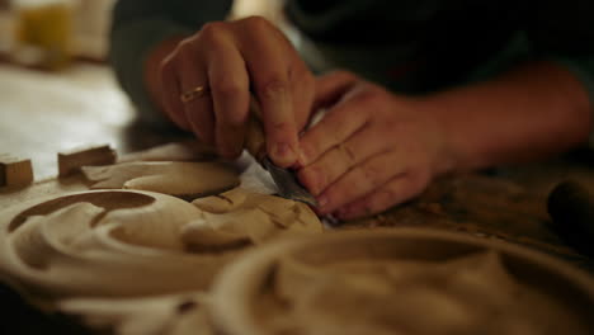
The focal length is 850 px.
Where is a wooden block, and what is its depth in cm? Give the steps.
Position in the image: (84, 159)
Endpoints: (59, 165), (114, 151)
Span in pixels = sqrt((114 - 59)^2 + (165 - 151)^2) = 57 px
Real span: about 4.0 cm
Distance = focal length * real span / span in pixels = 850 * 4.0 / 57 = 59.6 cm
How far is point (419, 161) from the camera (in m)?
0.619
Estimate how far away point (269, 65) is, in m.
0.533
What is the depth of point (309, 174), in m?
0.547
